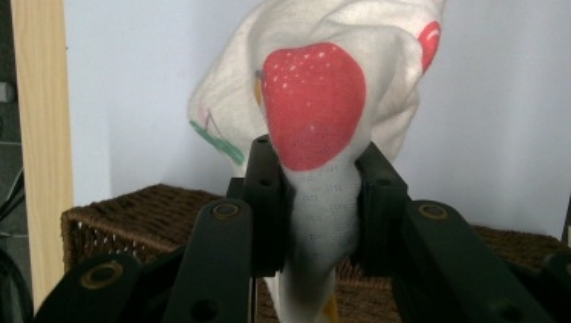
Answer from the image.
The range offset of pixel (210, 176) beyond pixel (444, 101) is 0.057 m.
The range from the camera to the strawberry-print cloth located at (322, 110) is 0.074 m.
The estimated distance from pixel (530, 172) to the strawberry-print cloth located at (322, 110) is 0.277 m.
